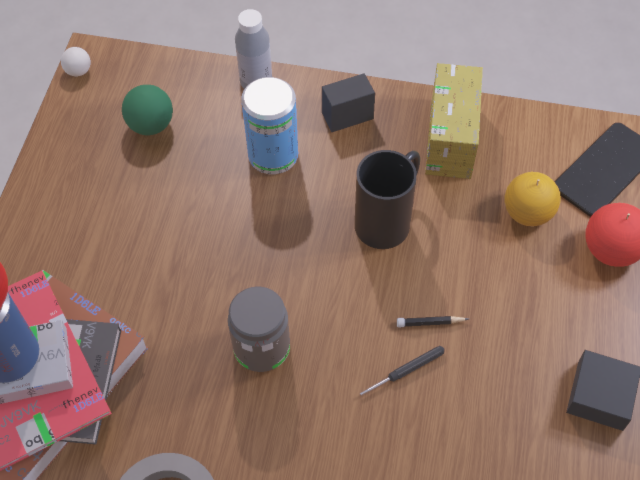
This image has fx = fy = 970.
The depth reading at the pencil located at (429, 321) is 45 inches.
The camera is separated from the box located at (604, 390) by 42 inches.
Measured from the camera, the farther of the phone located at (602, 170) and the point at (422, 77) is the point at (422, 77).
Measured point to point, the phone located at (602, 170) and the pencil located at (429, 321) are 13 inches apart.
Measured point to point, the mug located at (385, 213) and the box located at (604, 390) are 12 inches apart.
